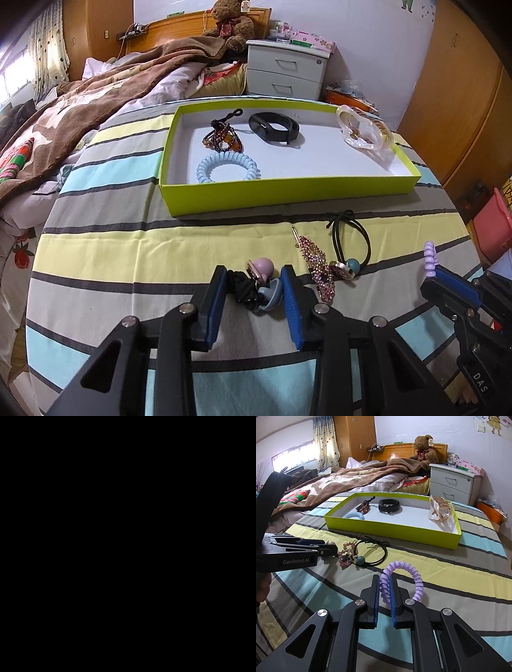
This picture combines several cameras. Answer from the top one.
- hey which is further back, the teal bead located at (353, 265) or the lime-green tray located at (288, 192)
- The lime-green tray.
- If you measured from the camera, would the sparkly pink hair clip located at (315, 264) or the spot at pixel (139, 184) be closer?
- The sparkly pink hair clip located at (315, 264).
- Estimate the distance between the camera and the spot at pixel (360, 165). (Unit: cm)
- Approx. 20.9 cm.
- Which sits in front relative to the camera, the spot at pixel (139, 226) or the spot at pixel (279, 353)?
- The spot at pixel (279, 353).
- At what distance from the camera does the spot at pixel (394, 150) appear in cm?
- Approx. 20.4 cm.
- The spot at pixel (410, 214) is how far from the camera in cm?
- Approx. 17.4 cm.
- What depth does the camera see the spot at pixel (202, 97) at in cm?
- Approx. 66.6 cm.
